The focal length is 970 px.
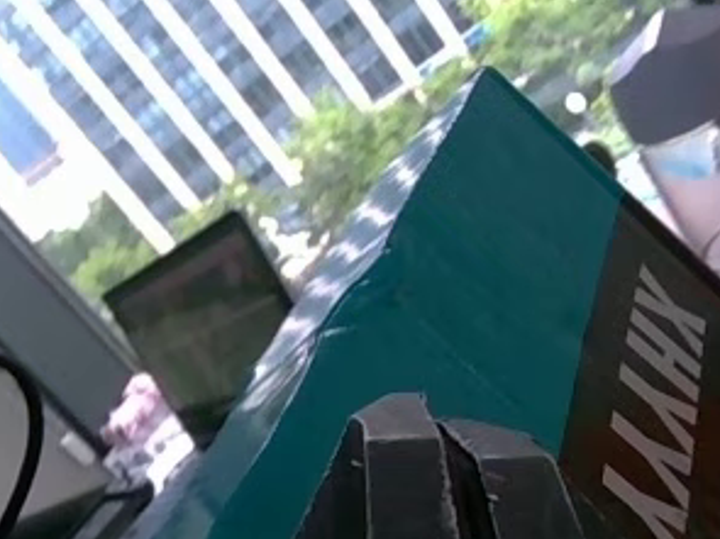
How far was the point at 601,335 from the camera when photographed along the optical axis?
20.4cm

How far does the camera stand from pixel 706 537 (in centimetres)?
17.8

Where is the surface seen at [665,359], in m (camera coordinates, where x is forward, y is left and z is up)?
(0.215, -0.069, -0.020)

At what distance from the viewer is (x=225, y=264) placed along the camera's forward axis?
949 millimetres

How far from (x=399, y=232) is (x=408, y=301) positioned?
0.79 inches

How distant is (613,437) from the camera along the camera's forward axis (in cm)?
18.1

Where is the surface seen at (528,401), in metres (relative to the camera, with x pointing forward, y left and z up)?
(0.171, -0.030, -0.024)

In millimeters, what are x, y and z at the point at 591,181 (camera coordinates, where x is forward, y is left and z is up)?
(254, -60, 22)

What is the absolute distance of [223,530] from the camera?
0.376ft

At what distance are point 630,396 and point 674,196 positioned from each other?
9.15 inches

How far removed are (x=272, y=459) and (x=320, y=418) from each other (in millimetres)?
13

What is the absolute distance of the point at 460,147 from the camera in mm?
227

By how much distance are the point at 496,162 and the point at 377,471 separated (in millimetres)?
161

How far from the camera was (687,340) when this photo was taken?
0.229 m

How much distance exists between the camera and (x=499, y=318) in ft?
0.603

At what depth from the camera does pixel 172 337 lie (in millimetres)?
1032
